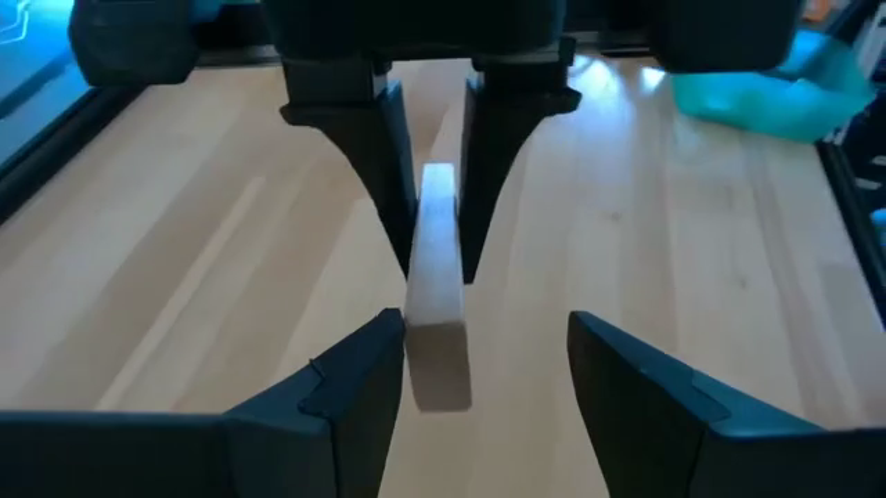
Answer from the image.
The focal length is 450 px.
Find the pale wood block. Give the pixel, then the depth in millimetres.
=> column 436, row 282, 128 millimeters
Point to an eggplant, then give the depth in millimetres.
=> No eggplant in view
